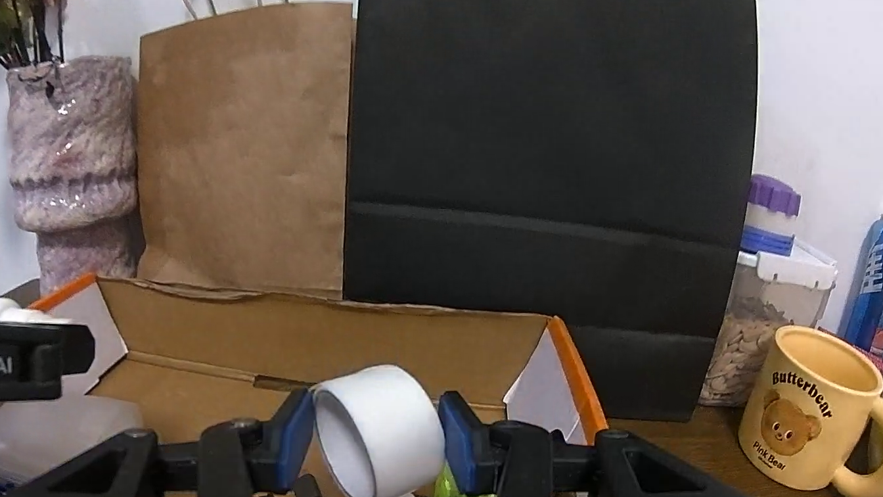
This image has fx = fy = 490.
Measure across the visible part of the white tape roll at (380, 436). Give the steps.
Real size ≈ 3.9 cm
Opposite edges: (358, 371), (400, 496)
Size in pixels = √((400 - 358)² + (496 - 371)²) = 132 px
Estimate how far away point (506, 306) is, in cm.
29.6
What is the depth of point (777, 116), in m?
0.30
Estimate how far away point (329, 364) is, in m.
0.32
